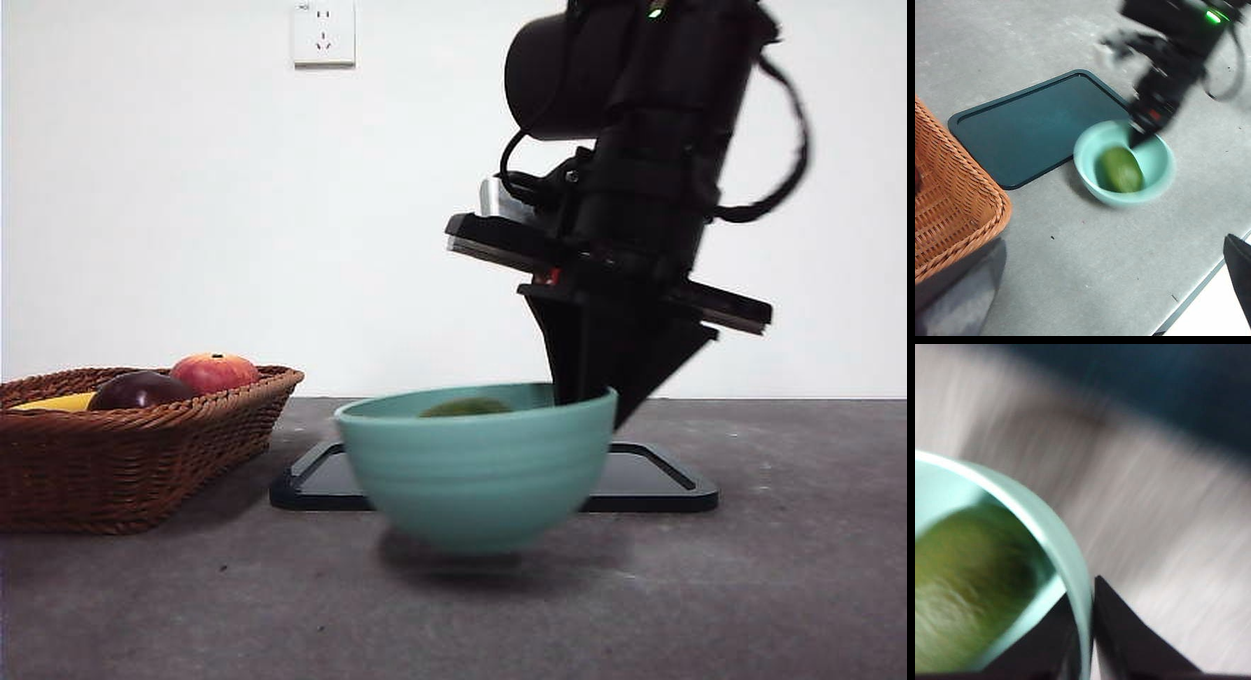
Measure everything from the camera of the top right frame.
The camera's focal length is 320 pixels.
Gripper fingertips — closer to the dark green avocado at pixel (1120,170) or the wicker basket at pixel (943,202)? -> dark green avocado
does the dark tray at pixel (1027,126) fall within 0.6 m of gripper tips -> Yes.
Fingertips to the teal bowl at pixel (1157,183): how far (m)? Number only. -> 0.290
